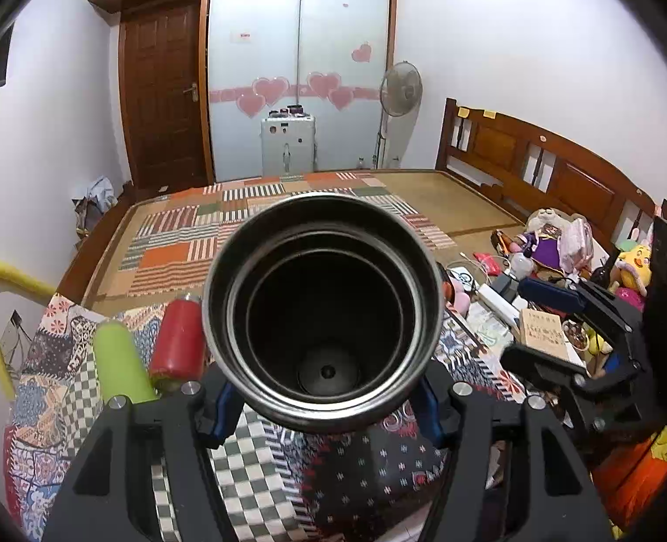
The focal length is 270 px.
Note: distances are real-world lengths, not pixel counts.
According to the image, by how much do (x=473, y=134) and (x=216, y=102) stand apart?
1.794 meters

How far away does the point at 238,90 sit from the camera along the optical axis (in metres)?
1.589

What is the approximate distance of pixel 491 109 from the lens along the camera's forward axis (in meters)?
1.112

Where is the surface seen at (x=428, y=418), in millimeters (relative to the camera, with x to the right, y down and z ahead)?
(32, 49, 76)

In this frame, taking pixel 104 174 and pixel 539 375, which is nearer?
pixel 539 375

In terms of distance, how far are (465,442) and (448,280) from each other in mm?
535

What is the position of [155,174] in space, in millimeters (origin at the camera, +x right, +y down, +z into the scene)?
(-1807, -983, 2170)

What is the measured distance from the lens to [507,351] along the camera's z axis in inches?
4.63

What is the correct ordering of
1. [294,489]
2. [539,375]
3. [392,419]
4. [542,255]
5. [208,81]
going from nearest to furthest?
1. [539,375]
2. [294,489]
3. [392,419]
4. [542,255]
5. [208,81]

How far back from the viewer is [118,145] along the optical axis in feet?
5.920

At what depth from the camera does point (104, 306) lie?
55.2cm

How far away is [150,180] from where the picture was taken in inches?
85.93

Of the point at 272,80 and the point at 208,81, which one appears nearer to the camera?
the point at 208,81

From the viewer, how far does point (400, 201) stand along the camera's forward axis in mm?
1146

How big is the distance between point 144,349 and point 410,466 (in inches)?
13.56

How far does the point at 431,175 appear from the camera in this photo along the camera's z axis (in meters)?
1.552

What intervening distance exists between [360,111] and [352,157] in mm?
427

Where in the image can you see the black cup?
[323, 313]
